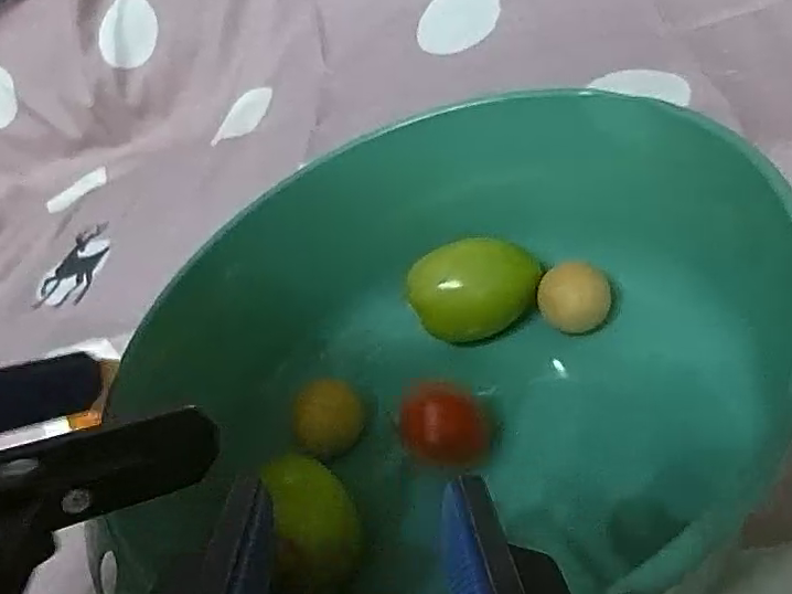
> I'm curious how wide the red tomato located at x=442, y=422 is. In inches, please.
I'd estimate 1.3 inches.
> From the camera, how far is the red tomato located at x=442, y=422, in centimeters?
21.6 centimeters or so.
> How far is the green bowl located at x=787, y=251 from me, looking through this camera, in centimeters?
Close to 14.4 centimeters.
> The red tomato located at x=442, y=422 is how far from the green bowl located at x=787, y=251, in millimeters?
The distance is about 118 millimeters.
